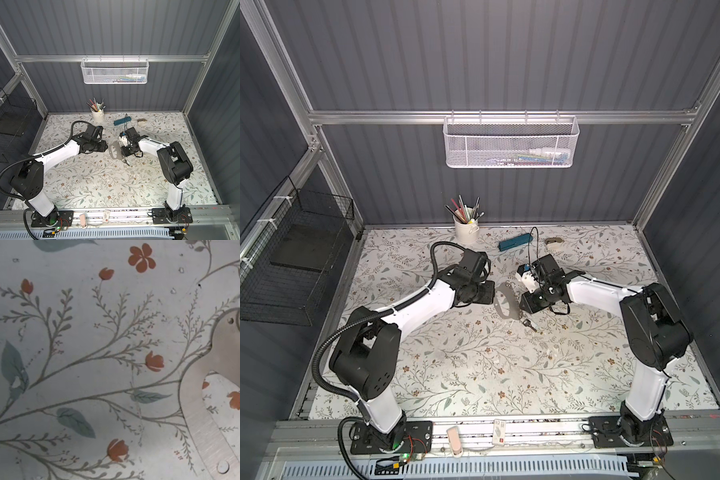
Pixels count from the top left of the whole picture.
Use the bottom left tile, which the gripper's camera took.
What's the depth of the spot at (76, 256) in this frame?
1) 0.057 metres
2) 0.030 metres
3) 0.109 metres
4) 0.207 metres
4
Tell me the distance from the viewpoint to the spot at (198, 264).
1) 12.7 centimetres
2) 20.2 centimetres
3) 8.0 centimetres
2
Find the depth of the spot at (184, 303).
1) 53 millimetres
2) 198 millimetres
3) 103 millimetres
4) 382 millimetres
2
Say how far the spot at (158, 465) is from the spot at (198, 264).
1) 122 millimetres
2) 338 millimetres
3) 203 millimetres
1
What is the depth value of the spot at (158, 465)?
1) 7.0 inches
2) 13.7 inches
1
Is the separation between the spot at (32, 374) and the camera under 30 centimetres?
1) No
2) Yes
2
